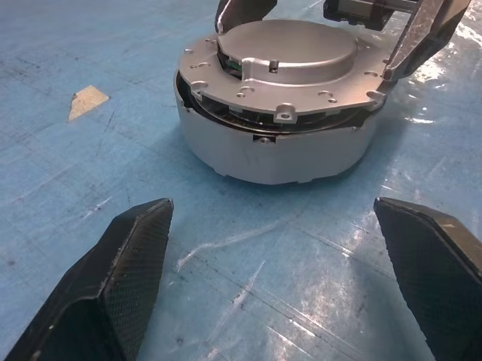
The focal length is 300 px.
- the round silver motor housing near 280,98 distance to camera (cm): 10.2
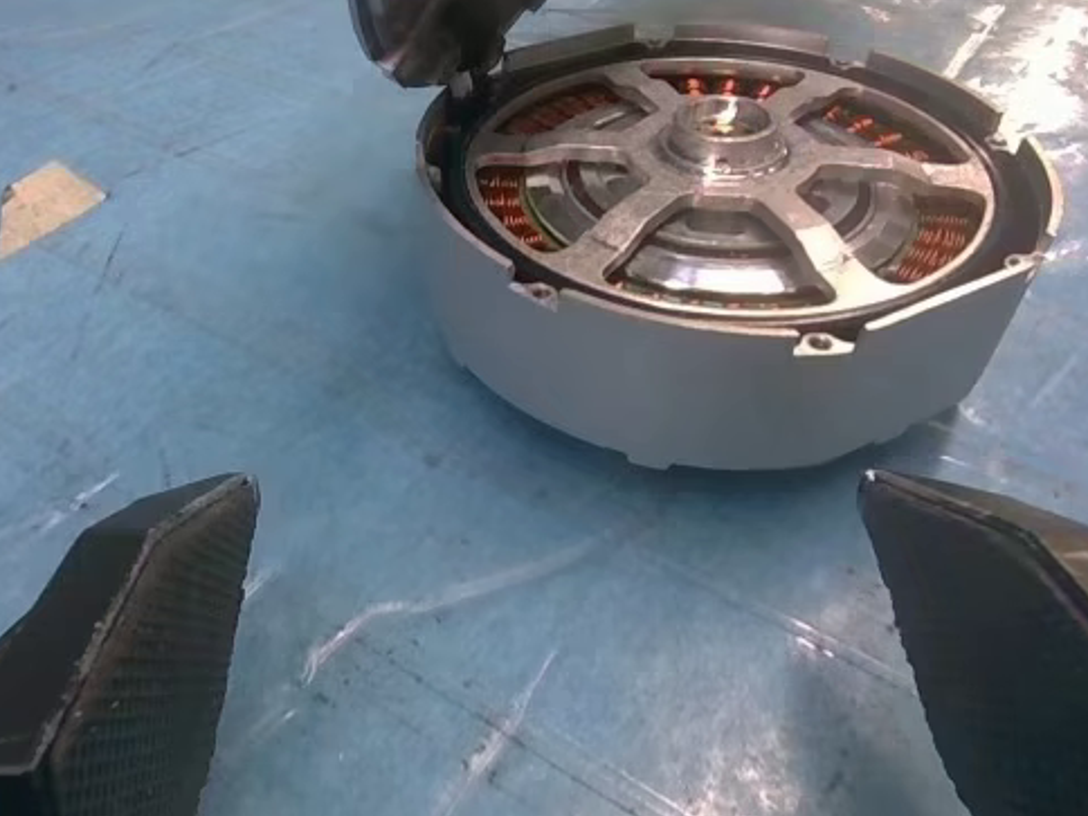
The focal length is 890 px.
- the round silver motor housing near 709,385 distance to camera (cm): 11.3
